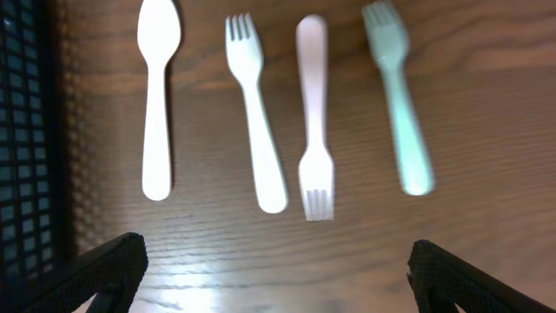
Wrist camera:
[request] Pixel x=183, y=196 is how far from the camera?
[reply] 230 millimetres
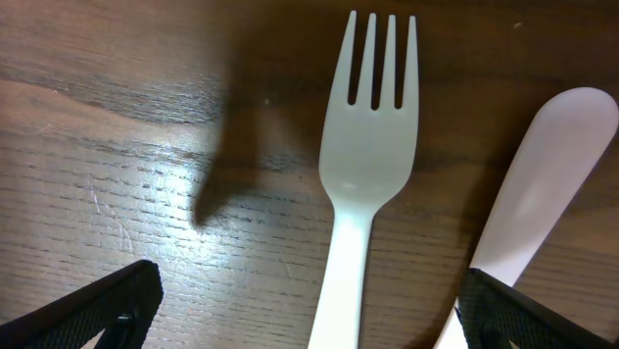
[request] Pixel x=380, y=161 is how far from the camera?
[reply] 88 millimetres
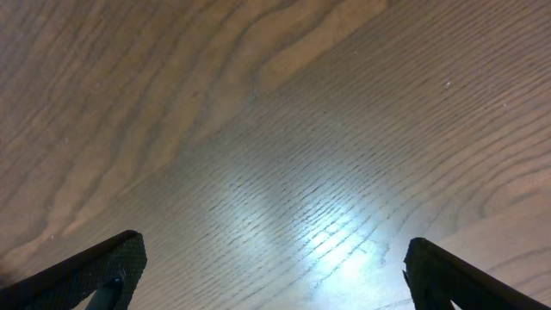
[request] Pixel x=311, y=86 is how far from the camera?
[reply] 195 millimetres
